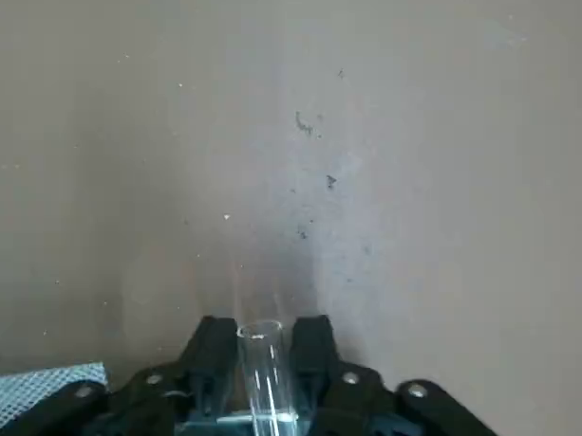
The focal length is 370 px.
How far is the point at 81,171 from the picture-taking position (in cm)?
19.1

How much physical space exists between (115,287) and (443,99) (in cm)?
20.1

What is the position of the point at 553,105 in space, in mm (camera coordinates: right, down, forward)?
(147, -63, 205)

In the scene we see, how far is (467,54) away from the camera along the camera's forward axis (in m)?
0.207

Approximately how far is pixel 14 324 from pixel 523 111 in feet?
0.953

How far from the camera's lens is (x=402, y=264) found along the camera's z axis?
0.624 feet

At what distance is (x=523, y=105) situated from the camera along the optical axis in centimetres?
20.4

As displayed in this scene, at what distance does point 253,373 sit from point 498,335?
12.7 cm

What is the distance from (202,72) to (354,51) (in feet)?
0.279

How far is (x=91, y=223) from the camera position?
18.7cm

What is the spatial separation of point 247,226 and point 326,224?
1.61 inches

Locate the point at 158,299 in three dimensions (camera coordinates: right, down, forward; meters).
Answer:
(-0.067, 0.041, 0.184)

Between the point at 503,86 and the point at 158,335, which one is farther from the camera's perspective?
the point at 503,86

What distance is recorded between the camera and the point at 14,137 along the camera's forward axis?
0.629 feet

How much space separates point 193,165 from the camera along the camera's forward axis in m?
0.193

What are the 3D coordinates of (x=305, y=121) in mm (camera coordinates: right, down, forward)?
(8, -52, 199)

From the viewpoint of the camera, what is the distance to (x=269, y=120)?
19.8cm

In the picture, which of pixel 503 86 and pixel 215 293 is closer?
pixel 215 293

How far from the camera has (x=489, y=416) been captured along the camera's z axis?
182 millimetres

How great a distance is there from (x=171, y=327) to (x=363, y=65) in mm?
173

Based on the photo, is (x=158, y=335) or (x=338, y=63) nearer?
(x=158, y=335)
